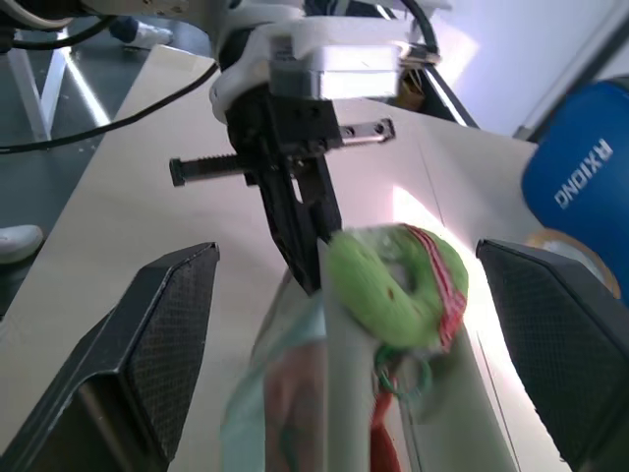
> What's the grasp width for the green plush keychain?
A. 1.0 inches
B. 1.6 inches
B
